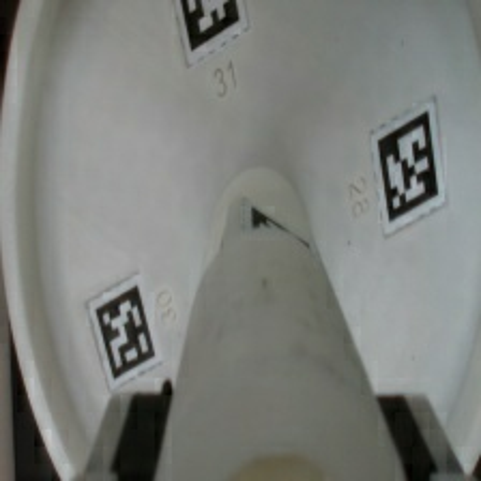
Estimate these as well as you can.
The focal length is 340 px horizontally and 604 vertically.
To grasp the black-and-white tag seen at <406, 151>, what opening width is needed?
2.5cm

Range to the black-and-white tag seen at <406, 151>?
13.6cm

